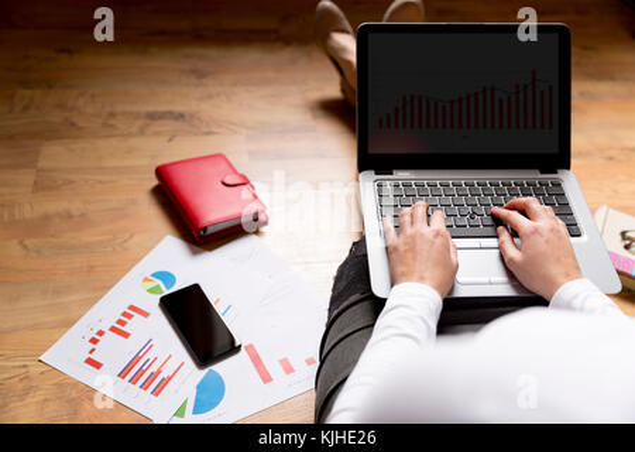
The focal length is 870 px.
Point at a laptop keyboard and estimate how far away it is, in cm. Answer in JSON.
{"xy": [473, 202], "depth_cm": 118.2}
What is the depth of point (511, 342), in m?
0.837
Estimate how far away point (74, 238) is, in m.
1.332
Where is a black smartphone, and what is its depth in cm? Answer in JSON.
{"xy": [199, 325], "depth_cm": 120.6}
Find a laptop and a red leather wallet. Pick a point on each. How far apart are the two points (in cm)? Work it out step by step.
Laptop: at (467, 143), depth ≈ 121.9 cm
Red leather wallet: at (212, 197), depth ≈ 132.9 cm
Gap across the image ≈ 37.6 cm
Depth gap = 132.9 − 121.9 = 11.0 cm
Straight-line distance = √(gap across the image² + depth gap²) = √(37.6² + 11.0²) = 39.2 cm
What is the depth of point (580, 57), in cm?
178.4
